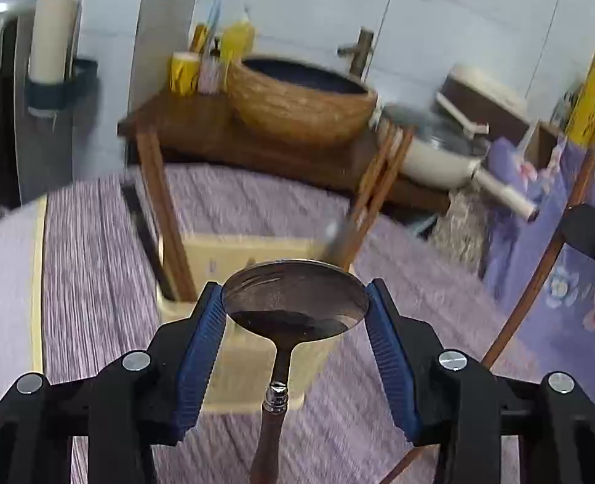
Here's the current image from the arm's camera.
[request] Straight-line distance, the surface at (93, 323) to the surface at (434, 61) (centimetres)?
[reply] 118.1 centimetres
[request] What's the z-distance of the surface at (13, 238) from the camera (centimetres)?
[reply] 39.1 centimetres
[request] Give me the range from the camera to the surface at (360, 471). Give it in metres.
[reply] 0.303 metres
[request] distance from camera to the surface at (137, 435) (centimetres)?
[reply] 5.9 centimetres
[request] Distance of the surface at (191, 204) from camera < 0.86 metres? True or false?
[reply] true
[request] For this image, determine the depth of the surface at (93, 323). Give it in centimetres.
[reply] 35.1 centimetres
